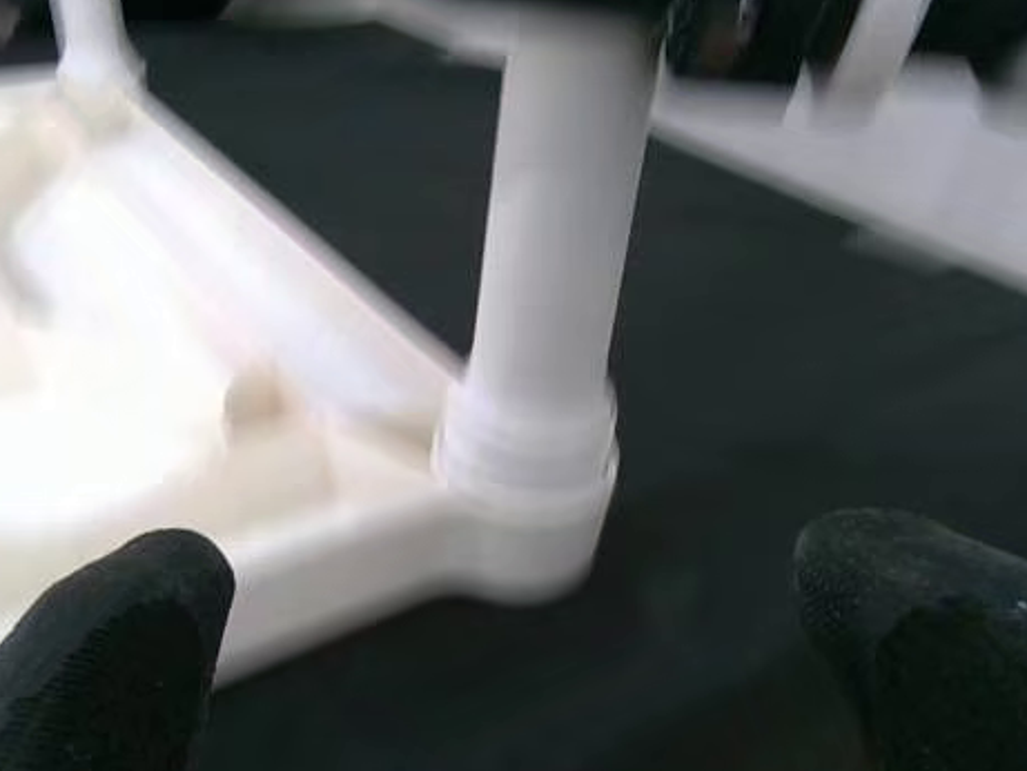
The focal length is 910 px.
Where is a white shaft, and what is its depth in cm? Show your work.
Pixel: (529, 426)
Endpoints: (485, 250), (622, 267)
Apparent size = √((622 − 485)² + (267 − 250)²) = 138 px
True size ≈ 3.2 cm
Depth = focal length × true size / apparent size = 910 × 3.2 / 138 = 21.1 cm
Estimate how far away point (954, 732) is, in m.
0.073
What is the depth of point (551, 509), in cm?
23.3
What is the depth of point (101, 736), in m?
0.070
